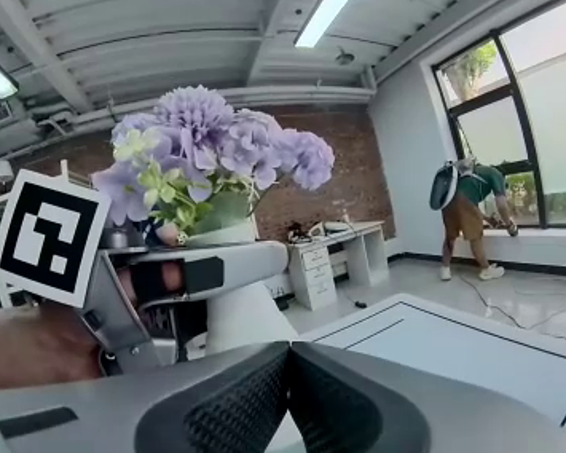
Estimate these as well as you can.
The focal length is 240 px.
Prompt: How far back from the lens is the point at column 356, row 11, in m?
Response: Approximately 1.85 metres.

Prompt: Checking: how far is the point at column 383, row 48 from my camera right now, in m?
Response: The point at column 383, row 48 sits about 2.53 metres away.

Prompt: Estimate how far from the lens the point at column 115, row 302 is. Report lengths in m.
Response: About 0.12 metres.

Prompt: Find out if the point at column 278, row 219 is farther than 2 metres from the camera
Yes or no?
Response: yes

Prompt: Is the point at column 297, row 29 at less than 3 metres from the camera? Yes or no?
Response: yes

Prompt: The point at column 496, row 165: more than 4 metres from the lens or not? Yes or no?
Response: no

